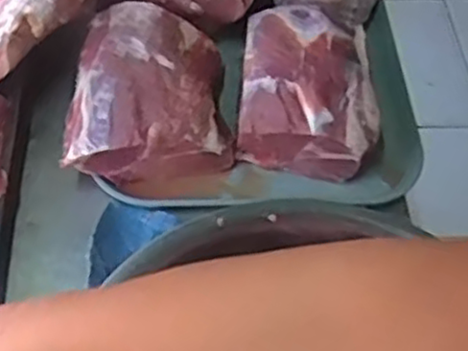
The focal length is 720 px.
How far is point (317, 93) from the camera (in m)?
0.70
